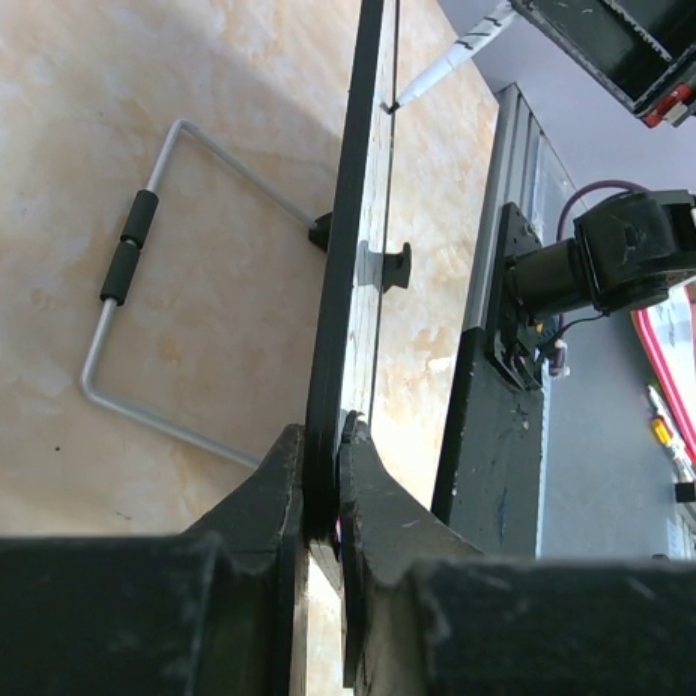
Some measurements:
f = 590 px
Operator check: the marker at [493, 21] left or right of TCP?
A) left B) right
B
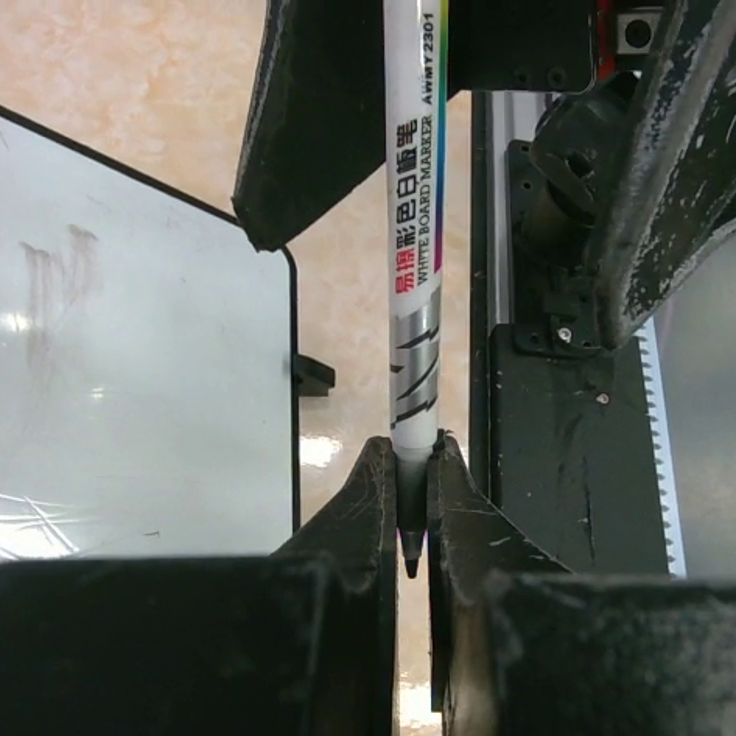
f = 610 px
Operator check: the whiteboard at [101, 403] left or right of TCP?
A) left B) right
A
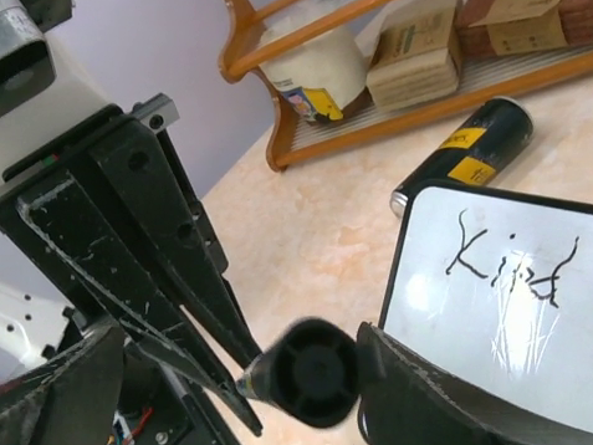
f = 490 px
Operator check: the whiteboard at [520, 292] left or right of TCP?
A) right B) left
A
